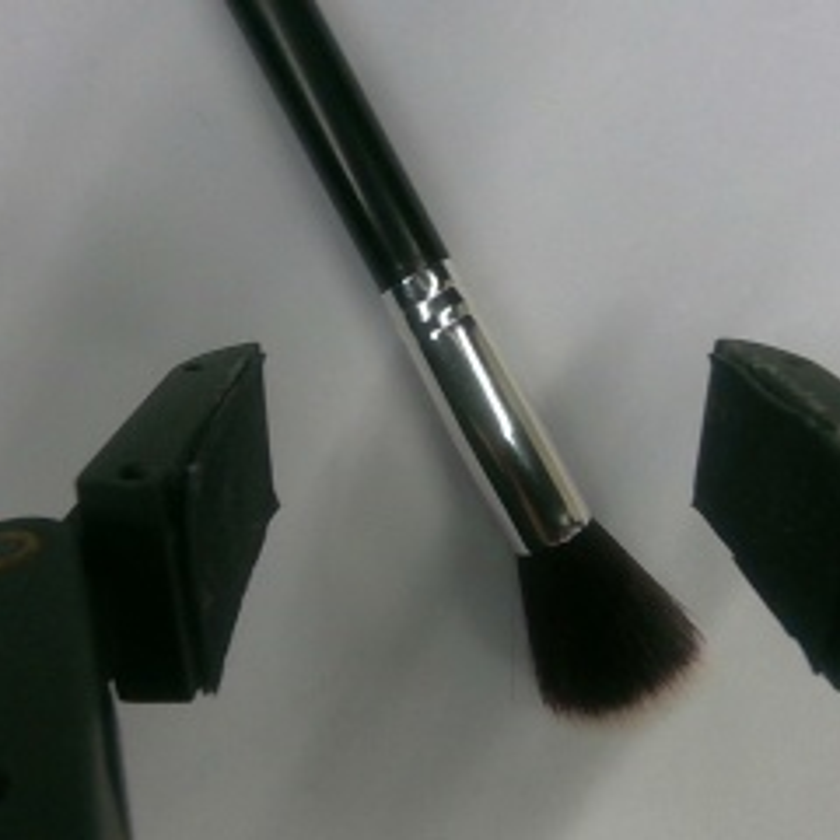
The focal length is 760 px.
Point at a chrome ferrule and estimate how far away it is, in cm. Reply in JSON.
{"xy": [512, 463], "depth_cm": 11.7}
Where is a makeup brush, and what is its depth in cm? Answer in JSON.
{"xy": [610, 635], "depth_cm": 11.6}
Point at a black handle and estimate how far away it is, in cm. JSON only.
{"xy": [292, 43], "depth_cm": 10.8}
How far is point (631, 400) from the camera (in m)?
0.127
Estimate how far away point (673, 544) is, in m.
0.130
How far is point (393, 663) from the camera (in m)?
0.130
